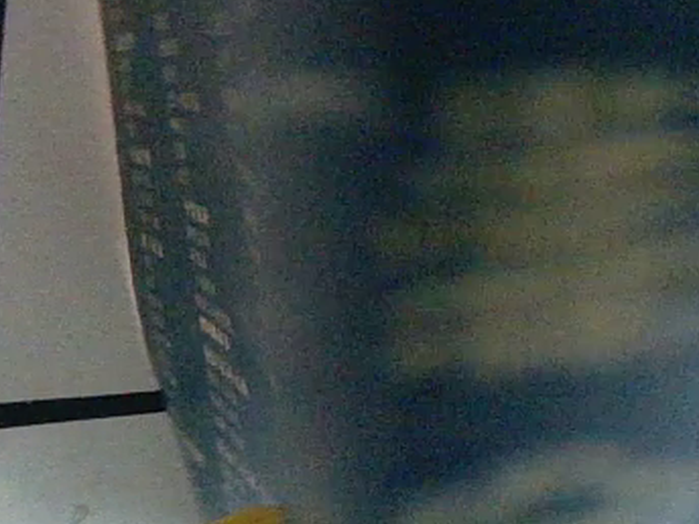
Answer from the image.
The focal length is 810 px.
The z-distance from the camera to the spot at (82, 425) is 0.14 m.
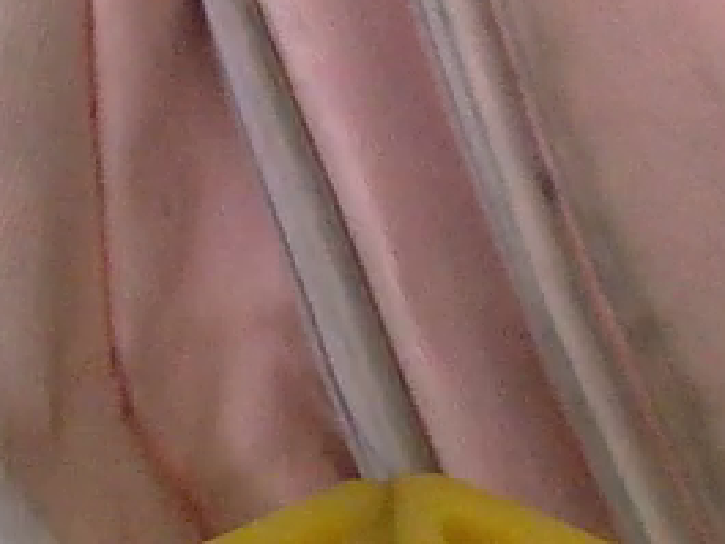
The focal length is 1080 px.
The z-distance from the camera to the spot at (622, 86) is 0.11 m.
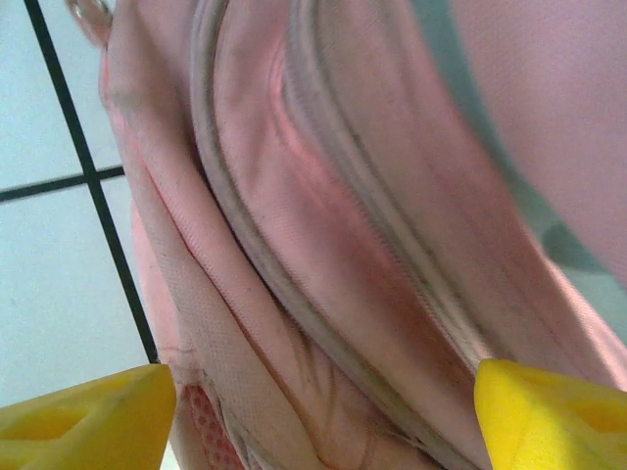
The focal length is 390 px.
The z-distance from the camera to the spot at (62, 342) is 0.13 m.
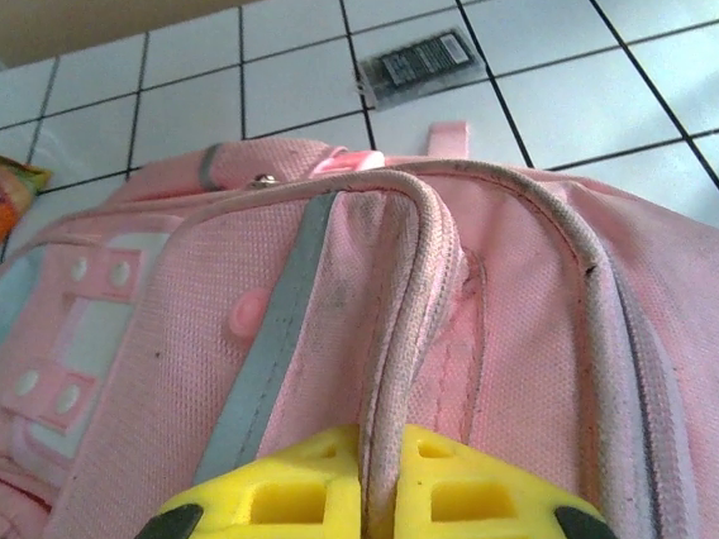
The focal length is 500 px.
The z-distance from the camera to the spot at (698, 15) is 0.38 m.
